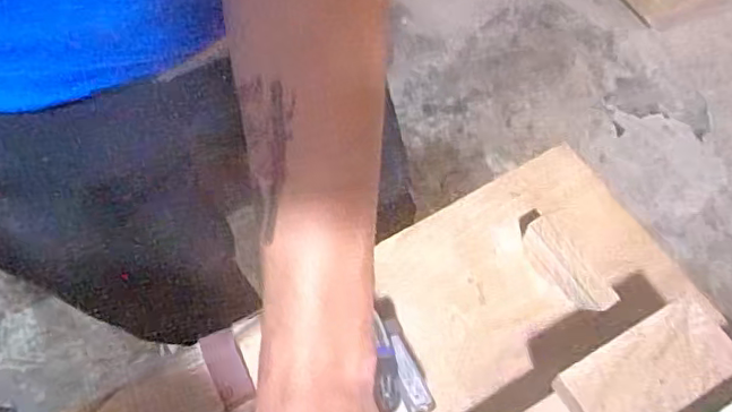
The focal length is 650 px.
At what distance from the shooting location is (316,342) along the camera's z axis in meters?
0.295

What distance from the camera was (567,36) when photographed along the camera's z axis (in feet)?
4.940

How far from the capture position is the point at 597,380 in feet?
1.180

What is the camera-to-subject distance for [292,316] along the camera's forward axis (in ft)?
0.973

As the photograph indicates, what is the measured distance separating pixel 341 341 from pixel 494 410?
0.168m

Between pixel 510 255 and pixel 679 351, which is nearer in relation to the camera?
pixel 679 351

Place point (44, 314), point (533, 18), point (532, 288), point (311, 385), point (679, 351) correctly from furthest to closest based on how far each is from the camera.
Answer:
1. point (533, 18)
2. point (44, 314)
3. point (532, 288)
4. point (679, 351)
5. point (311, 385)

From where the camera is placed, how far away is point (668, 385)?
1.145 ft

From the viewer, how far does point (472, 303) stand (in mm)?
450

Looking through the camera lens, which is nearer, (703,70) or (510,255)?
(510,255)

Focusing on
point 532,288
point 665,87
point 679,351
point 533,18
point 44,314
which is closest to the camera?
point 679,351

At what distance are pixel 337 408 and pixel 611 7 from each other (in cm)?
146.1

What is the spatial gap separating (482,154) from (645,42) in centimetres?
45.4

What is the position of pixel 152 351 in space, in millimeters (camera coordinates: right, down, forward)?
(-399, 273, 1200)

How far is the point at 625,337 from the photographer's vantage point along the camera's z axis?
0.374 metres

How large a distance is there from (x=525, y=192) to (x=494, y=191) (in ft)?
0.073

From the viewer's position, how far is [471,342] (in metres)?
0.441

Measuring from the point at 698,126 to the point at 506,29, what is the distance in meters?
0.479

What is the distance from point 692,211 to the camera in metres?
1.253

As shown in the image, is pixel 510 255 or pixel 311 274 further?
pixel 510 255

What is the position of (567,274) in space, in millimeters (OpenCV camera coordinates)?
(138, 47, 442)

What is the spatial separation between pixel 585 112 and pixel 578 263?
1.067 meters

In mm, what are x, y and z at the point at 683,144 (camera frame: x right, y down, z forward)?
(644, -123, 1320)
